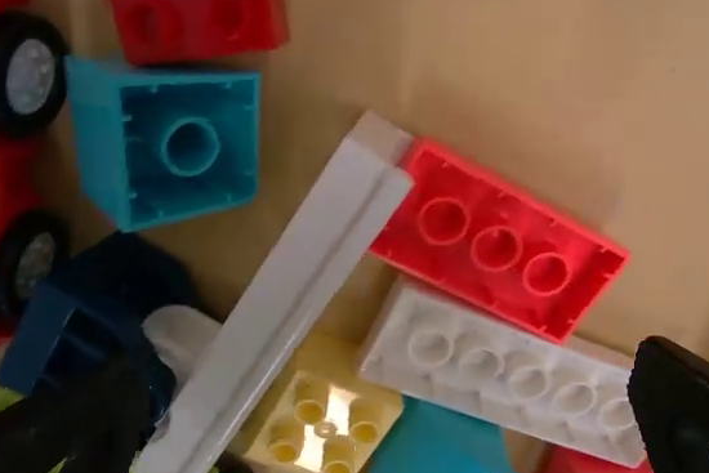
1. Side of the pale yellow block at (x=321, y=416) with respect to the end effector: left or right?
Confirmed: left.
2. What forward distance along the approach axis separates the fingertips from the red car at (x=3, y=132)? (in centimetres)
3.1 centimetres ahead.
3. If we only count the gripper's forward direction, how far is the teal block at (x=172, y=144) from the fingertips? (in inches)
About 1.4 inches.
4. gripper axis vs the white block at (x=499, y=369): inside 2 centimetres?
no
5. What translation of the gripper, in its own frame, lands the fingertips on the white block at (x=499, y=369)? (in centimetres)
You'd move 3.1 centimetres right, 3.5 centimetres down and 3.4 centimetres forward.
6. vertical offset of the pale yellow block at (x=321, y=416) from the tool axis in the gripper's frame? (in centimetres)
It's 4.3 centimetres down in the gripper's frame.
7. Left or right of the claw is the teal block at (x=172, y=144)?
For the teal block at (x=172, y=144), it's left.
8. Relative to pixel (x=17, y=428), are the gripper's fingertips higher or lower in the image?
In the image, the gripper's fingertips appear higher than pixel (x=17, y=428).
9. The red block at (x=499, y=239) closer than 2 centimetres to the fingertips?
no
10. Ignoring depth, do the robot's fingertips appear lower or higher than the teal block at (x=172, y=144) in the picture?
The robot's fingertips are lower in the picture.
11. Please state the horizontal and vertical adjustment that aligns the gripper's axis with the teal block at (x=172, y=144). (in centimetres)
The in-plane displacement from the gripper axis to the teal block at (x=172, y=144) amounts to 4.9 centimetres left and 3.2 centimetres up.
